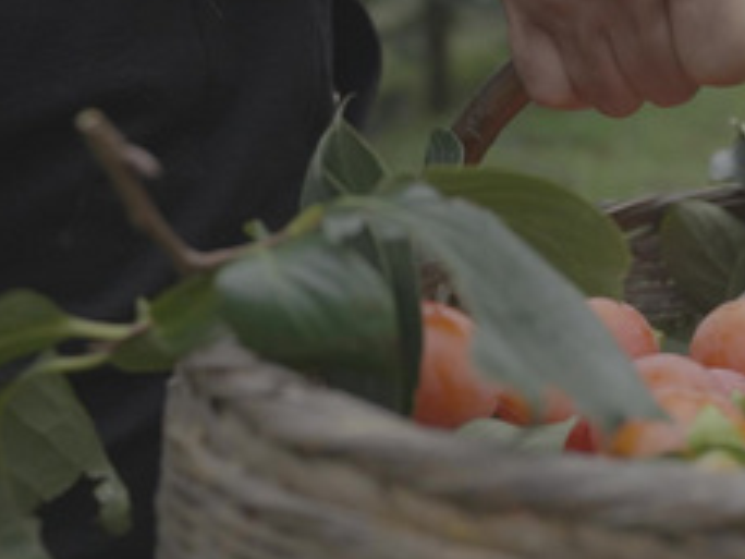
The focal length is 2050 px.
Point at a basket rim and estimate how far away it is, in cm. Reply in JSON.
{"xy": [632, 488], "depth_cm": 66.1}
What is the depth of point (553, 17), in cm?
95.3
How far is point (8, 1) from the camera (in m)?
0.92
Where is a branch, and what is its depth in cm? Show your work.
Pixel: (135, 191)
Edge pixels: (80, 112), (204, 272)
Span in the image = √((204 - 80)² + (272 - 112)²) = 202 px
True span ≈ 7.0 cm
Distance from the camera = focal length · true span / span in the image = 2050 · 7.0 / 202 = 71.0 cm
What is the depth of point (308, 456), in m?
0.69
